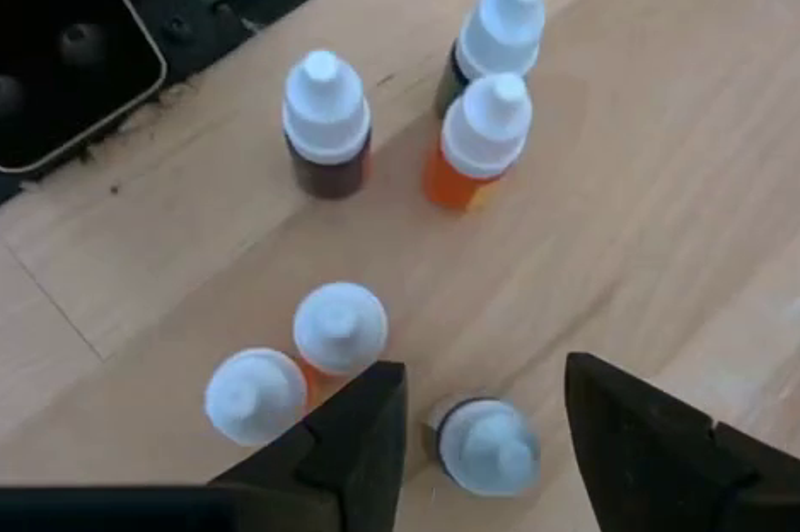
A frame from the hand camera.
### To stop the white cap at (326, 111) from being pushed sideways into the white-capped bottle at (497, 43), which side of the white cap at (326, 111) should a stopper go on, right or left, as the camera sees it?
right

### Suppose a light puff of air blows the white cap at (326, 111) slightly toward the camera's left. Do the white cap at (326, 111) and the white-capped bottle at (497, 43) end up further apart or closer together?
further apart

